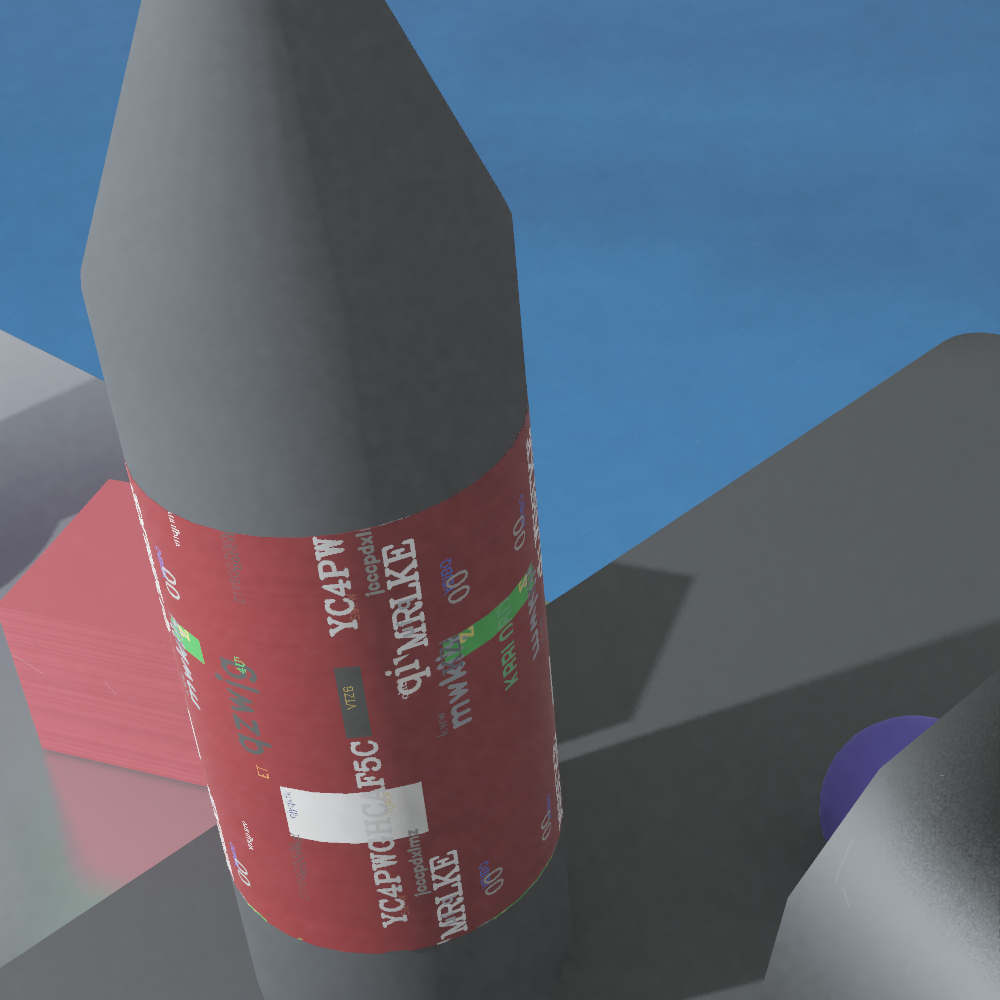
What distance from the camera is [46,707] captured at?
0.469 metres

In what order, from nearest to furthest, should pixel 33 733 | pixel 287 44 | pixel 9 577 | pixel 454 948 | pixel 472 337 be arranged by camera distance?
pixel 287 44 < pixel 472 337 < pixel 454 948 < pixel 33 733 < pixel 9 577

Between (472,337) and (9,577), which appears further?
(9,577)

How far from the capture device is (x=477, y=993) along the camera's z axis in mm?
380

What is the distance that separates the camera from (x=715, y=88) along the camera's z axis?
2314 mm

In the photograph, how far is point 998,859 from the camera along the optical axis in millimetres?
172

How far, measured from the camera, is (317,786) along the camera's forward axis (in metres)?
0.337

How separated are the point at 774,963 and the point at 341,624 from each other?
135 millimetres

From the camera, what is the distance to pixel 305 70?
10.60 inches

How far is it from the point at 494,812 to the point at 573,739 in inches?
4.53

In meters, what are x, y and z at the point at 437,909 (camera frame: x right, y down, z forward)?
(-0.013, 0.084, 0.360)

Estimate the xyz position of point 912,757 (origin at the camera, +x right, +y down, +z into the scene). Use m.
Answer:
(0.043, 0.027, 0.183)

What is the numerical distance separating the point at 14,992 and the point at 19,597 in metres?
0.099

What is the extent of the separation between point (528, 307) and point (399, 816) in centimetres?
158.5

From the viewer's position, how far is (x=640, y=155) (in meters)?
2.174

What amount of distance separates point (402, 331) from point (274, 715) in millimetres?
85

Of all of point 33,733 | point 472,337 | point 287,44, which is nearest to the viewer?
point 287,44

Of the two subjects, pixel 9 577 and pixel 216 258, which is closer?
pixel 216 258

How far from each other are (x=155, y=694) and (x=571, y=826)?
4.36 inches

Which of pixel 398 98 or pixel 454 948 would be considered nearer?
pixel 398 98

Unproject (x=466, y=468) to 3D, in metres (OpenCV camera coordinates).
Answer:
(-0.006, -0.005, 0.305)

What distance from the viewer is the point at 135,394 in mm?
295

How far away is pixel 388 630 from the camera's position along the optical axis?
31.4 centimetres
